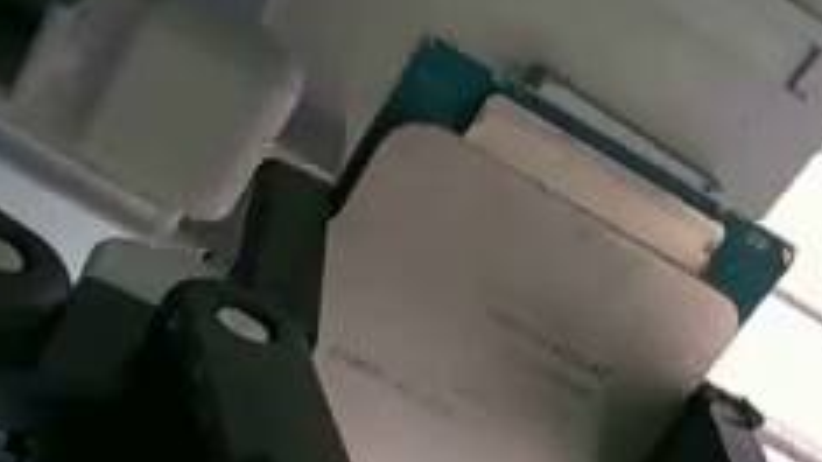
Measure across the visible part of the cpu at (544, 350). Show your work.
Real size ~ 4.2 cm
Edge pixels: (337, 202), (658, 431)
Apparent size = sqrt((658 - 337)**2 + (431 - 202)**2) = 394 px
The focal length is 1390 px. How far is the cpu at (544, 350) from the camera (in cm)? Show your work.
Depth = focal length * real size / apparent size = 1390 * 4.2 / 394 = 14.8 cm
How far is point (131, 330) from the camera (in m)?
0.11
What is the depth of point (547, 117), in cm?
13.4
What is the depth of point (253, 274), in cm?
12.4
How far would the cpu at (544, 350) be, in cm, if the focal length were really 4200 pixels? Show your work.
Depth = focal length * real size / apparent size = 4200 * 4.2 / 394 = 44.8 cm
